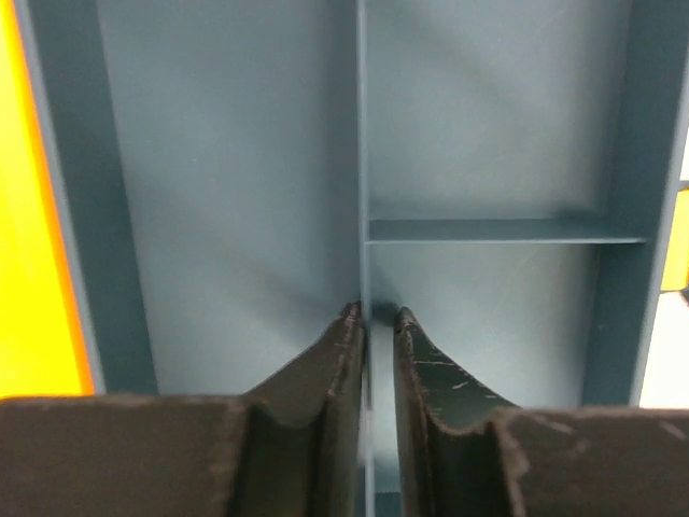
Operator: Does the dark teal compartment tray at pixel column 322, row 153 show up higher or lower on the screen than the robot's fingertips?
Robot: higher
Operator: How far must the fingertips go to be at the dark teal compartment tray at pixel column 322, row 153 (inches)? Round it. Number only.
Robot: 2
